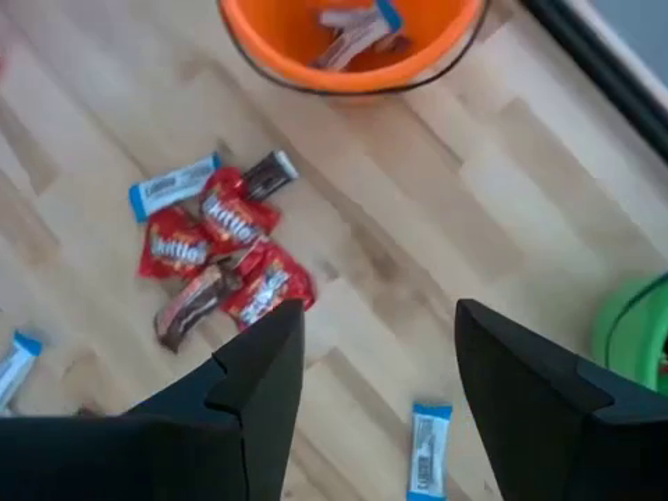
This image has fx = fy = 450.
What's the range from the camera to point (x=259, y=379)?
0.069 m

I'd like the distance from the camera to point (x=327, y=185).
0.403 m

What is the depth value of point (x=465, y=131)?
0.391 m

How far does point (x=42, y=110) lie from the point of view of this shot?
0.427 m

